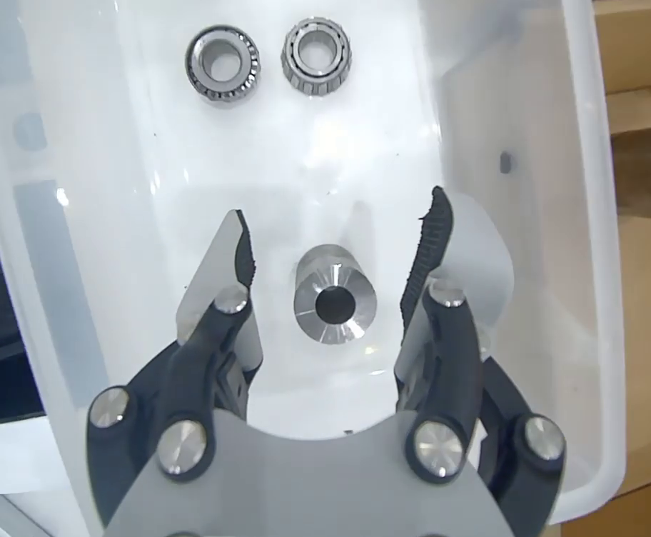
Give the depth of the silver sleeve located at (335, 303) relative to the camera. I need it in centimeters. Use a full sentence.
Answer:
The range from the camera to the silver sleeve located at (335, 303) is 15.7 centimeters.
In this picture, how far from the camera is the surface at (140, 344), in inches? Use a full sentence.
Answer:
The surface at (140, 344) lies at roughly 8.2 inches from the camera.
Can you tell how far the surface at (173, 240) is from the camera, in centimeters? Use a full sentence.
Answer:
The distance between the lens and the surface at (173, 240) is 19.5 centimeters.
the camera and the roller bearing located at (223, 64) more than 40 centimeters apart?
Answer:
No.
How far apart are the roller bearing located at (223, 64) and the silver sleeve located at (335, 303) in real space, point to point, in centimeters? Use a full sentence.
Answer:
A string stretched from the roller bearing located at (223, 64) to the silver sleeve located at (335, 303) would measure 13.9 centimeters.
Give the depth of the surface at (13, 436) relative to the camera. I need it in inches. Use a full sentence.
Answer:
The camera is separated from the surface at (13, 436) by 18.6 inches.
